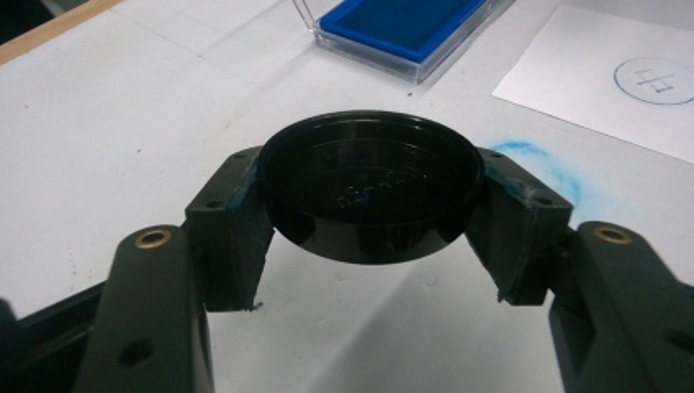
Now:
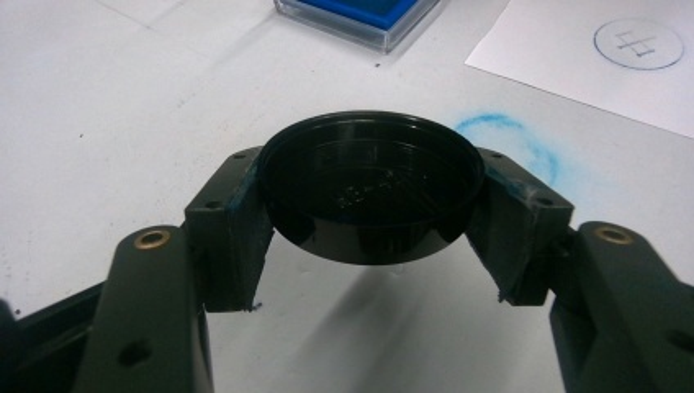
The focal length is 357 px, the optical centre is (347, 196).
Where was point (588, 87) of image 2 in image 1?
[609, 119]
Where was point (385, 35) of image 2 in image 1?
[417, 67]
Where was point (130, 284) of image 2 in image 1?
on the gripper
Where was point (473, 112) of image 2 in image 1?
[500, 139]
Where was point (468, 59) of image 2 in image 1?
[495, 91]
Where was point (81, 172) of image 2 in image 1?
[138, 183]
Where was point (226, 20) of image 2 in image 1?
[270, 51]
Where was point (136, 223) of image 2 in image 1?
hidden
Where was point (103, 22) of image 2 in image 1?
[160, 50]
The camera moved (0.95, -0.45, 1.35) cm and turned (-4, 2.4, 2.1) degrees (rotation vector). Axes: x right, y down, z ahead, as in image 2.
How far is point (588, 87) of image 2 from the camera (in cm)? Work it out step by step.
In image 1: (609, 119)
Lens distortion: small
Corrected for the turn = (609, 119) rotated by (4, -2.4, -2.1) degrees = (588, 86)
Parallax in y = 86 - 87 = -1 px, too small to triangulate
Depth by eye ≈ 17.0 cm
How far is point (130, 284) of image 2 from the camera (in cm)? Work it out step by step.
In image 1: it moves with the camera, so can't triangulate
Depth by eye ≈ 6.1 cm
